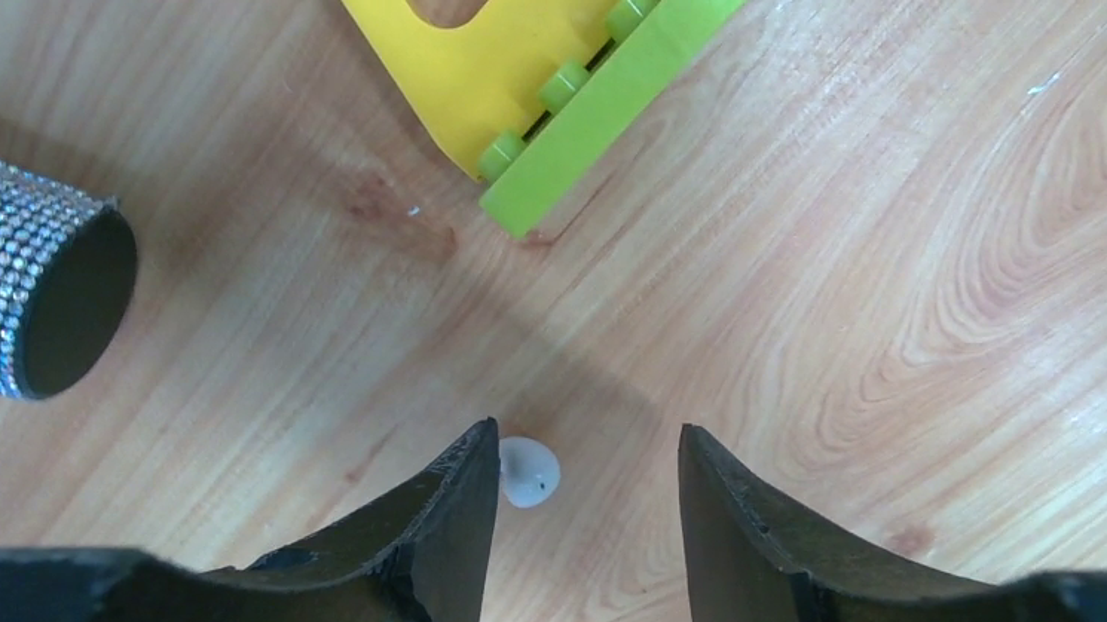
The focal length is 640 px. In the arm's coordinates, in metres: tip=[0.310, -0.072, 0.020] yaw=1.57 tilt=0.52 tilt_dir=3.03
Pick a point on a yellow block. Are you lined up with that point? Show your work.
Yellow block: pixel (471, 70)
Going straight down, the gripper lands at: (586, 412)
Offset right in the image ~ -0.023 m
Offset up in the image ~ 0.077 m
Image right, in the arm's axes = (cos(yaw), sin(yaw)) = (cos(1.57), sin(1.57)) = (0.001, 1.000)
Image up, in the arm's axes = (-sin(yaw), cos(yaw)) = (-1.000, 0.001)
Move = offset right * image right + offset up * image up = -0.023 * (0.001, 1.000) + 0.077 * (-1.000, 0.001) = (-0.077, -0.023) m
New position = tip + move = (0.310, -0.072) + (-0.077, -0.023) = (0.233, -0.095) m
Length of the move = sqrt((-0.077)**2 + (-0.023)**2) = 0.080 m
Lined up (within 0.02 m)? 0.080 >= 0.02, so no
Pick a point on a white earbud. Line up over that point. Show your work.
White earbud: pixel (529, 460)
Going straight down, the gripper lands at: (586, 412)
Offset right in the image ~ -0.015 m
Offset up in the image ~ -0.012 m
Image right, in the arm's axes = (cos(yaw), sin(yaw)) = (cos(1.57), sin(1.57)) = (0.001, 1.000)
Image up, in the arm's axes = (-sin(yaw), cos(yaw)) = (-1.000, 0.001)
Move = offset right * image right + offset up * image up = -0.015 * (0.001, 1.000) + (-0.012) * (-1.000, 0.001) = (0.012, -0.015) m
New position = tip + move = (0.310, -0.072) + (0.012, -0.015) = (0.322, -0.087) m
Length of the move = sqrt(0.012**2 + (-0.015)**2) = 0.019 m
Lined up to begin with (within 0.02 m)? 0.019 < 0.02, so yes
